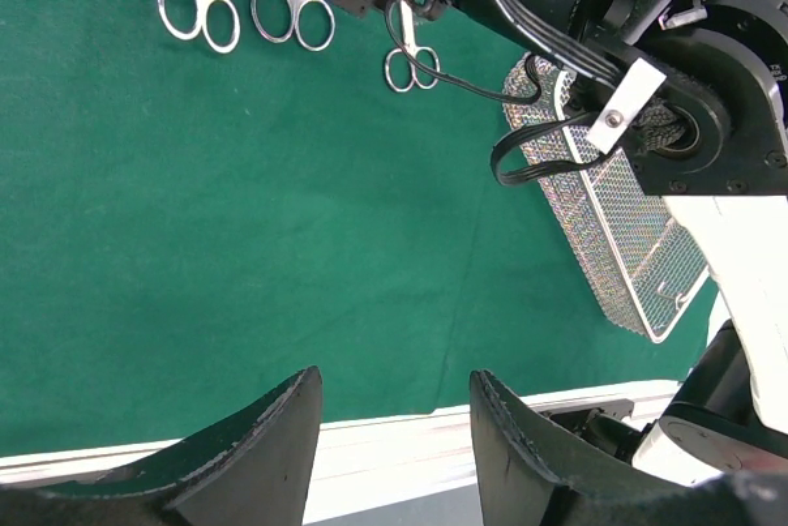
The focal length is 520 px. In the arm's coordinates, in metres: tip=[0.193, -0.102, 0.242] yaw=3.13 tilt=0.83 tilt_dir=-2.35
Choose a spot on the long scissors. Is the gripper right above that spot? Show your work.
Long scissors: at (294, 31)
Where the gripper would land: (195, 251)
Gap right in the picture ~ 0.074 m
Gap up in the picture ~ 0.132 m
Picture right, in the arm's axes = (cos(yaw), sin(yaw)) = (cos(3.13), sin(3.13)) = (-1.000, 0.012)
Picture up, in the arm's axes = (-sin(yaw), cos(yaw)) = (-0.012, -1.000)
Move = gap right * picture right + gap up * picture up = 0.074 * (-1.000, 0.012) + 0.132 * (-0.012, -1.000) = (-0.076, -0.131) m
Goal = tip + move = (0.193, -0.102) + (-0.076, -0.131) = (0.117, -0.233) m
Length of the move = sqrt((-0.076)**2 + (-0.131)**2) = 0.151 m
Lined up (within 0.02 m)? 0.151 >= 0.02, so no
